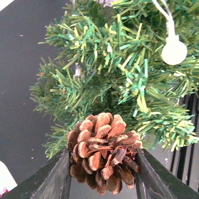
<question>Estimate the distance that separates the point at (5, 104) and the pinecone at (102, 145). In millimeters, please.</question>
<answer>425</answer>
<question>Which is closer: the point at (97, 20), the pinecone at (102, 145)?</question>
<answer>pinecone at (102, 145)</answer>
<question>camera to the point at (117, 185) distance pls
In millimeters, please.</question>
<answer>87</answer>
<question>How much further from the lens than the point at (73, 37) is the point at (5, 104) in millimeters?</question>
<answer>323</answer>
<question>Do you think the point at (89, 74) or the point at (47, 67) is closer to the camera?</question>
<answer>point at (89, 74)</answer>
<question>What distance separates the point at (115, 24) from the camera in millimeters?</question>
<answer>109</answer>
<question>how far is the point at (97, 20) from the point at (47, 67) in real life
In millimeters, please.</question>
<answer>94</answer>
